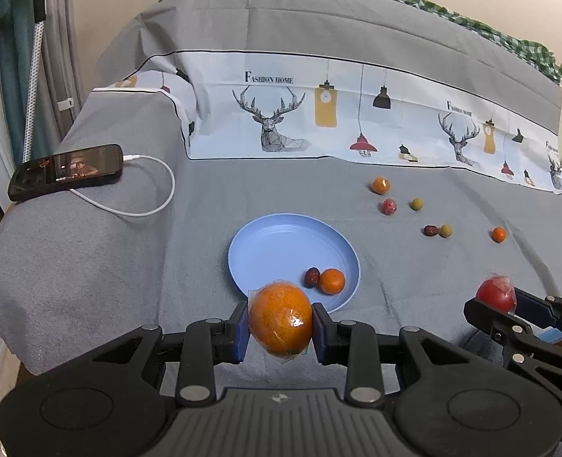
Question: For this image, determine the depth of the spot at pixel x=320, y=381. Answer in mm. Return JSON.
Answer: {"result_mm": 328}

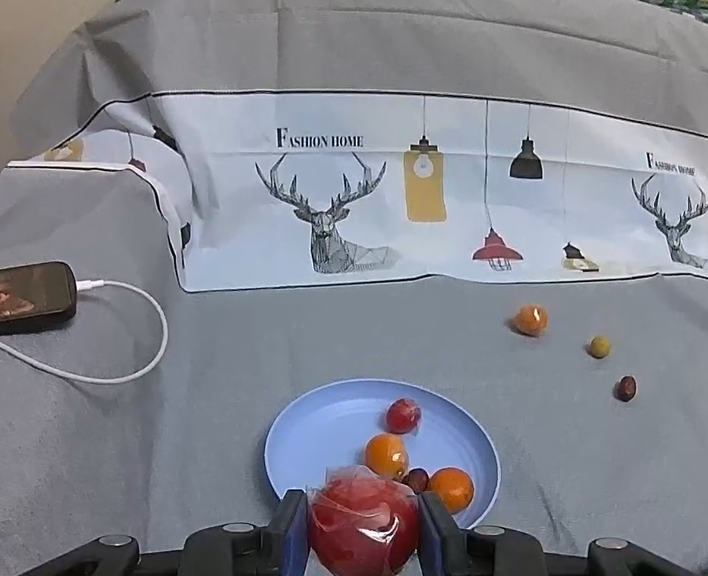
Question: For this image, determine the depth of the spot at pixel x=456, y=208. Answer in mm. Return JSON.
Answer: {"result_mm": 850}

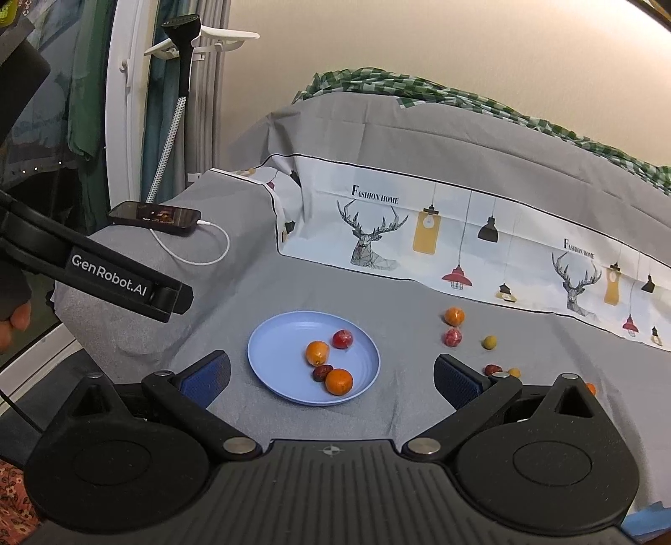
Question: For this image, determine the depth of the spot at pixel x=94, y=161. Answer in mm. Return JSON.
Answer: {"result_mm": 1124}

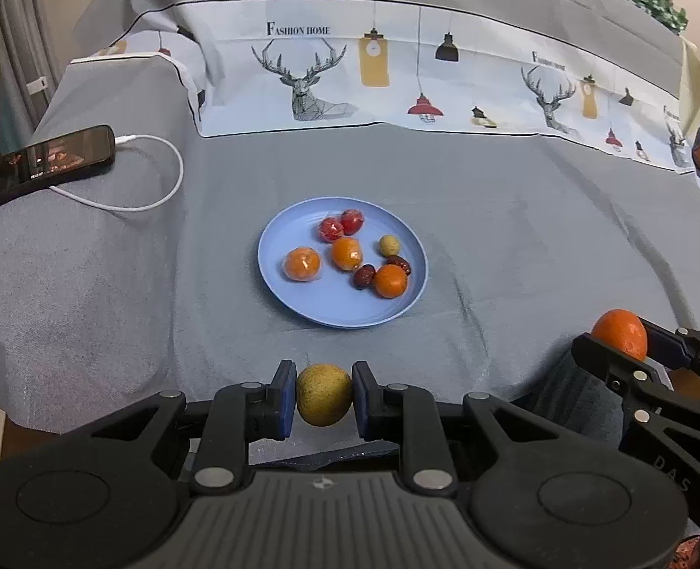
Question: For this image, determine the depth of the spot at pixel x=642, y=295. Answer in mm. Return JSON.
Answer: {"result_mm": 488}

